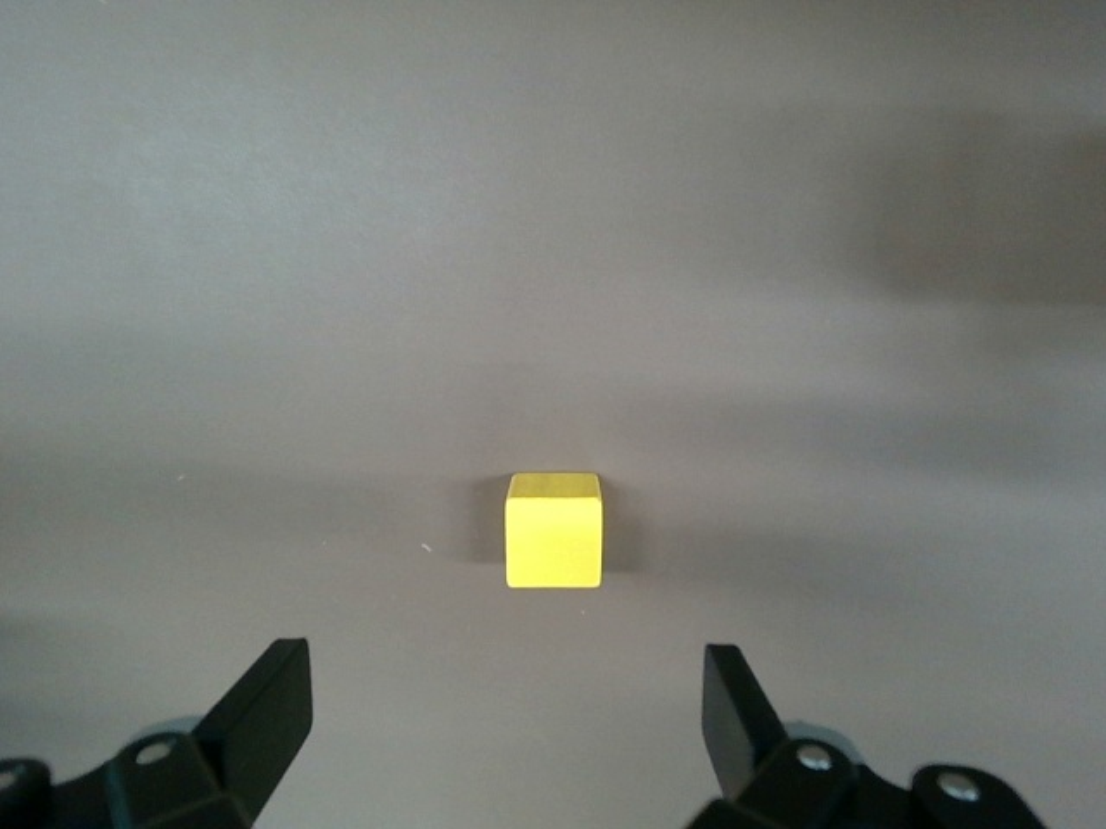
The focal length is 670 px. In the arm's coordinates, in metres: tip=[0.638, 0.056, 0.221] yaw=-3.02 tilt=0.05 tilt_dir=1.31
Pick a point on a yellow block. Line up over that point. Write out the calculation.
Yellow block: at (555, 508)
Going straight down, the gripper lands at: (541, 457)
Error right in the image ~ 0.008 m
Error up in the image ~ -0.016 m
Image right, in the arm's axes = (cos(yaw), sin(yaw)) = (cos(-3.02), sin(-3.02)) = (-0.993, -0.121)
Image up, in the arm's axes = (-sin(yaw), cos(yaw)) = (0.121, -0.993)
Move = error right * image right + error up * image up = 0.008 * (-0.993, -0.121) + (-0.016) * (0.121, -0.993) = (-0.010, 0.015) m
Goal = tip + move = (0.638, 0.056) + (-0.010, 0.015) = (0.628, 0.071) m
Length of the move = sqrt((-0.010)**2 + 0.015**2) = 0.018 m
Lined up already (within 0.02 m)? 0.018 < 0.02, so yes
